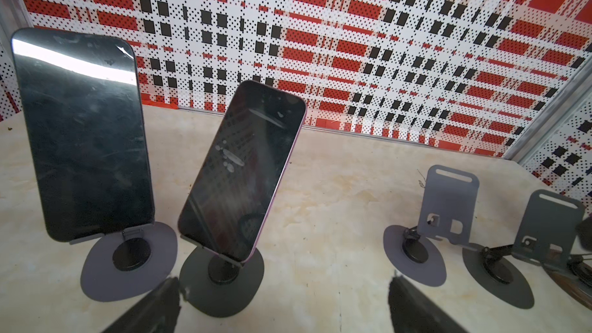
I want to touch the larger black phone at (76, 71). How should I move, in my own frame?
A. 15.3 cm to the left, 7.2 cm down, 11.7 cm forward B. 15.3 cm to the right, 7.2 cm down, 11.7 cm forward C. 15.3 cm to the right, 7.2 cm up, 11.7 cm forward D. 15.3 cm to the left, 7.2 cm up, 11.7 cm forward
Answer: D
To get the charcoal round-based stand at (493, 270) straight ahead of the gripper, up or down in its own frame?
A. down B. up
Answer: A
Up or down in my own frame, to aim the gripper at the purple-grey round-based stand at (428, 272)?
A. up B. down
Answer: B
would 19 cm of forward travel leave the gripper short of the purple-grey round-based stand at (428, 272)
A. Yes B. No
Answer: B
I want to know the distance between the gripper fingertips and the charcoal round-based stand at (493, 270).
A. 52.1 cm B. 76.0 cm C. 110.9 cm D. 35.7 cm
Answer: D
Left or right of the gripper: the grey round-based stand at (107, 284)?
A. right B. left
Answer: B
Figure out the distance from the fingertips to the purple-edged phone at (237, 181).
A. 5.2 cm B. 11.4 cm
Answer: B
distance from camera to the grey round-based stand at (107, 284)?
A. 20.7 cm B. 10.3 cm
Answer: A
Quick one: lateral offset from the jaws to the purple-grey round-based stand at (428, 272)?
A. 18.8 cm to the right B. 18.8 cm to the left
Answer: A
